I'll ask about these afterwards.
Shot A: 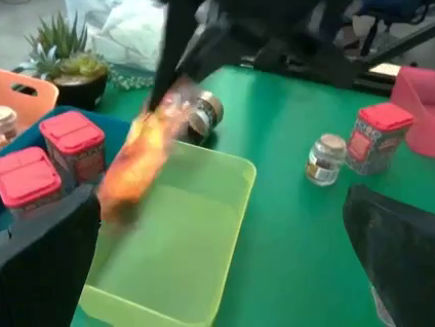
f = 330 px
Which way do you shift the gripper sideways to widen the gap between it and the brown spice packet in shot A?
right

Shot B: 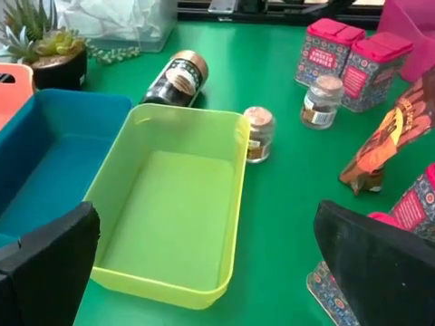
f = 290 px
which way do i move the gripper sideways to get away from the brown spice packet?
left

